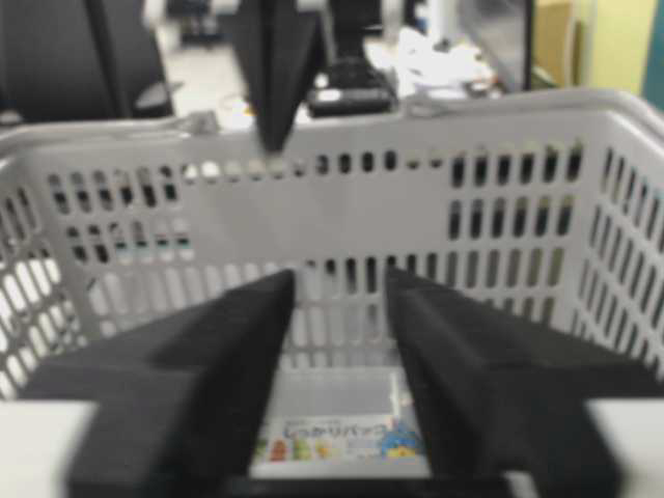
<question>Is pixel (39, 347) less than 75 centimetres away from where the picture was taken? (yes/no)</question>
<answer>Yes</answer>
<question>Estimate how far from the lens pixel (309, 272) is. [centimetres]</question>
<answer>40.0 centimetres</answer>
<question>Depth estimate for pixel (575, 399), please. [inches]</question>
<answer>3.1 inches</answer>
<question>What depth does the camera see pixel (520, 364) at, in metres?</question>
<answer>0.087 metres</answer>
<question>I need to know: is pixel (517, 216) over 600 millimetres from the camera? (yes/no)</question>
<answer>No</answer>
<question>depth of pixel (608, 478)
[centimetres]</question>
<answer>7.7 centimetres</answer>
